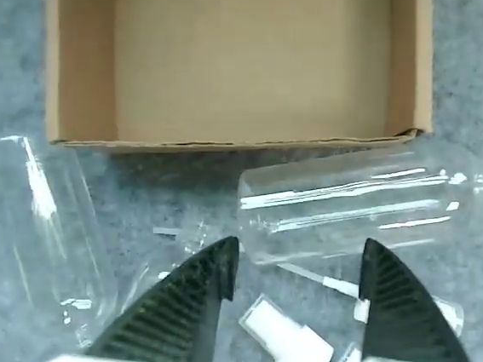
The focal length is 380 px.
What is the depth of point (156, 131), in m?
0.202
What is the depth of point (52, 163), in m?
0.214
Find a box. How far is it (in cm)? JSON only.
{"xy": [245, 49], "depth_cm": 19.4}
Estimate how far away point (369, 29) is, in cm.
18.2
